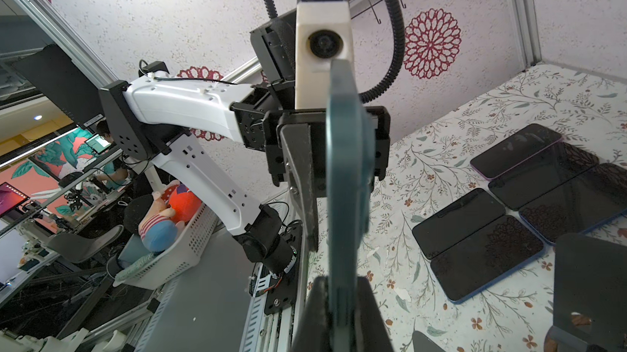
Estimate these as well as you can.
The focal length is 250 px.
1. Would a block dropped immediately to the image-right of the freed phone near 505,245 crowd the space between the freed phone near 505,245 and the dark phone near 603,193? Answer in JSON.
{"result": "yes"}
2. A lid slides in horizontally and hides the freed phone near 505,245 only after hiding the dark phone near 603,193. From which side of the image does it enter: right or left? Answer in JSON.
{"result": "right"}
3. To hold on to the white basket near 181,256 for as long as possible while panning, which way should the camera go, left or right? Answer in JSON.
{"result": "left"}
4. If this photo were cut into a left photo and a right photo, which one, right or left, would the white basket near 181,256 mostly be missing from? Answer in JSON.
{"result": "right"}
